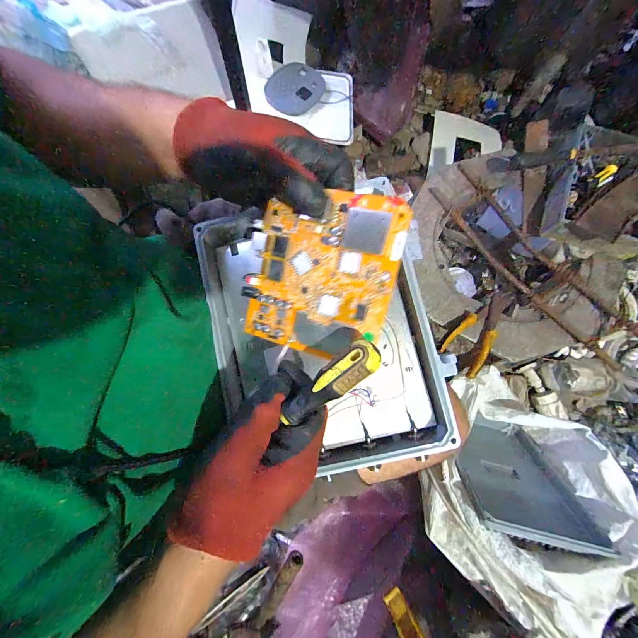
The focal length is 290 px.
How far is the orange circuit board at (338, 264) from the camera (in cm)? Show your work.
Endpoints: (345, 191), (301, 351)
Actual size ≈ 13.6 cm
Size in the image = √((345 - 301)² + (351 - 191)²) = 166 px
Distance = focal length · actual size / size in the image = 290 · 13.6 / 166 = 23.8 cm
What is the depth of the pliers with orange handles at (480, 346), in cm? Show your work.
Endpoints: (504, 299), (457, 364)
Actual size ≈ 14.0 cm
Size in the image = √((504 - 457)² + (364 - 299)²) = 80 px
Distance = focal length · actual size / size in the image = 290 · 14.0 / 80 = 50.8 cm
